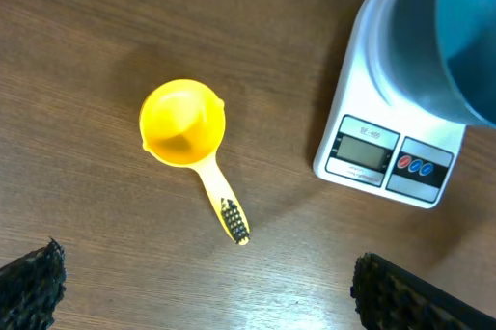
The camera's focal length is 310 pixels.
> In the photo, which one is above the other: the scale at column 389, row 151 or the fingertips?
The scale at column 389, row 151
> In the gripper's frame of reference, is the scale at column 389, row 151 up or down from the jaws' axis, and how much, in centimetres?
5.5 centimetres down
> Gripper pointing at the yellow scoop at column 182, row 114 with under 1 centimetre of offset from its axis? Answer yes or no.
No
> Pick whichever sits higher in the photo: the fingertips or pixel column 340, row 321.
The fingertips
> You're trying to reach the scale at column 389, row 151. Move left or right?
Right
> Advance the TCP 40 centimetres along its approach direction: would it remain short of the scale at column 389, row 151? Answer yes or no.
No
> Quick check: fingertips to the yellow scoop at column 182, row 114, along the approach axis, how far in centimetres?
16.9 centimetres
